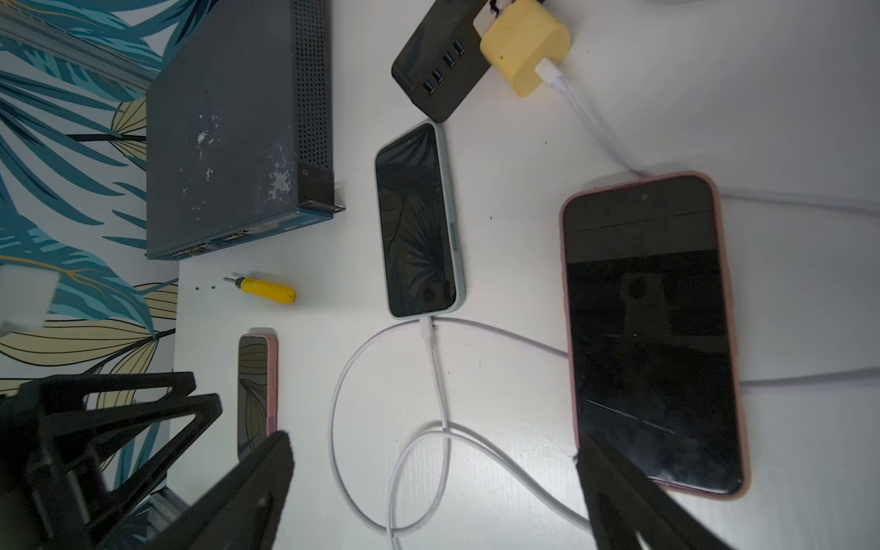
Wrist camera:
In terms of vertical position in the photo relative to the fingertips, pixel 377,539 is further down.
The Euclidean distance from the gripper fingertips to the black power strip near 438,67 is 22 centimeters.
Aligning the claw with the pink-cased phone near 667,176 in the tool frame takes 12 centimeters to the right and 6 centimeters up.
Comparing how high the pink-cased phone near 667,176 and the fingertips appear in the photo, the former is higher.
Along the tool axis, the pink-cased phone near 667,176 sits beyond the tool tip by 10 centimeters.
